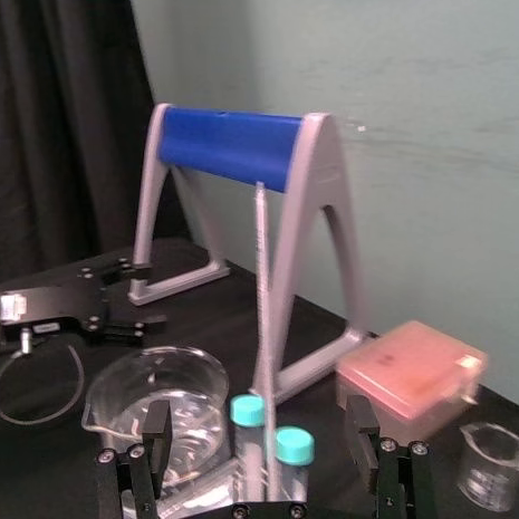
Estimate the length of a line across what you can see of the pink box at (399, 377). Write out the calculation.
True span ≈ 12.0 cm
Edge pixels: (348, 354), (466, 408)
Apparent span = sqrt((466 - 348)^2 + (408 - 354)^2) = 130 px
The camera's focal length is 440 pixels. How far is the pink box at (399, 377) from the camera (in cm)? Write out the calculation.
Distance from the camera = focal length * true span / apparent span = 440 * 12.0 / 130 = 40.6 cm
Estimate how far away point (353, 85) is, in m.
0.779
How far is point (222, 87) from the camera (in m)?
1.099
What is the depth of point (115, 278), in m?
0.469
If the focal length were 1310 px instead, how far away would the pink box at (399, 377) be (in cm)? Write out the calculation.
Distance from the camera = focal length * true span / apparent span = 1310 * 12.0 / 130 = 120.9 cm
